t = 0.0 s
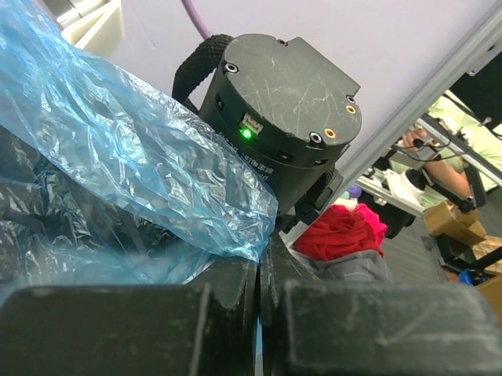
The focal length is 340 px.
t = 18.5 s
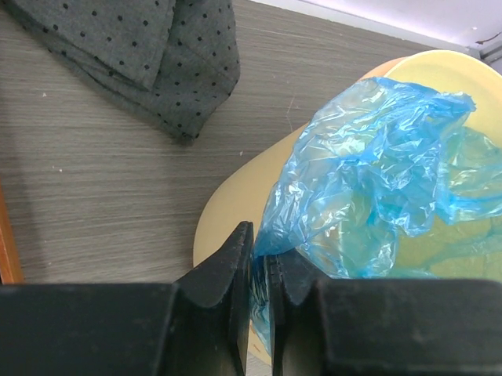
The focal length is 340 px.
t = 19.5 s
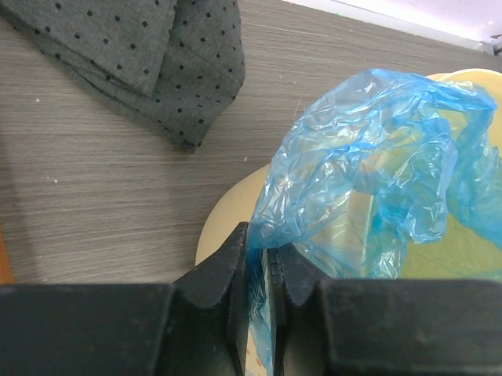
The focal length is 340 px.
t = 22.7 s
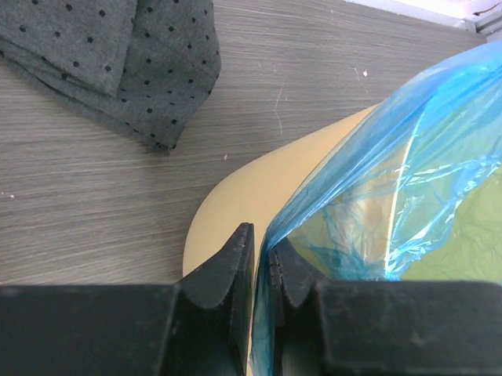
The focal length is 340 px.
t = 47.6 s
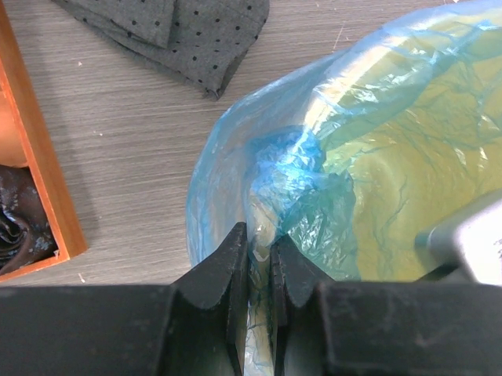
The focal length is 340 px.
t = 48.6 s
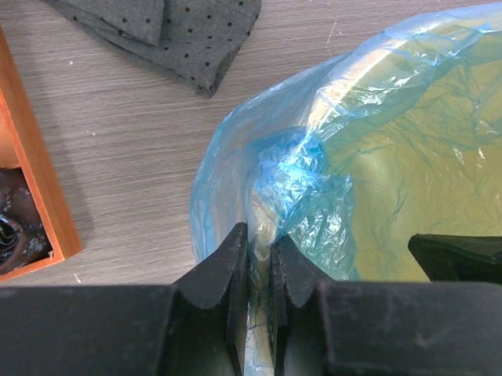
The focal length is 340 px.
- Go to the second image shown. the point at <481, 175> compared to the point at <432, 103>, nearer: the point at <432, 103>
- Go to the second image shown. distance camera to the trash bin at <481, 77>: 21.8 cm
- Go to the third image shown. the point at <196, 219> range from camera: 34.7 cm
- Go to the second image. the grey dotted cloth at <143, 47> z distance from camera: 30.9 cm
